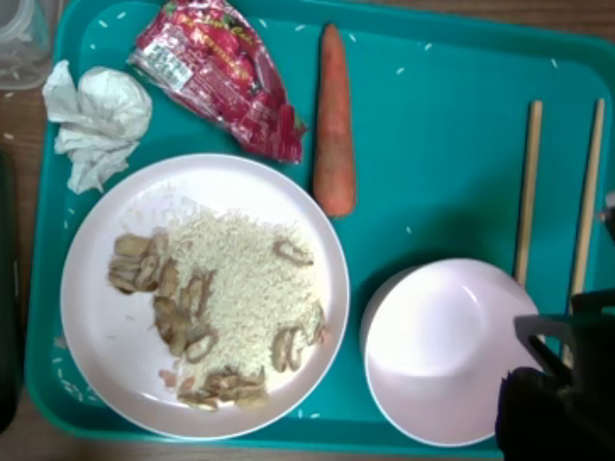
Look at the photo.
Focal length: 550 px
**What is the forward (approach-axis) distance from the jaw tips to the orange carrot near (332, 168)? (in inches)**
Roughly 10.1 inches ahead of the tips.

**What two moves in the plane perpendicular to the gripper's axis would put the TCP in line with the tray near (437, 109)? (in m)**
Move the gripper 0.141 meters to the right and 0.044 meters down.

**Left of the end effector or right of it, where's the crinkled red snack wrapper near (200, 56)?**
The answer is left.

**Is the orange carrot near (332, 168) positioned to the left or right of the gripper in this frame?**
Should be right.

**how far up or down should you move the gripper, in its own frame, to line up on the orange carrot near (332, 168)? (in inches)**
The gripper should go 2.7 inches down.

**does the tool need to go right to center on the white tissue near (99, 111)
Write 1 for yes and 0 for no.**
0

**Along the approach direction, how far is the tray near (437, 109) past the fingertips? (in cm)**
30.6 centimeters ahead.

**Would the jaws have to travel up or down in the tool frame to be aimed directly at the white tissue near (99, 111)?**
It's down.

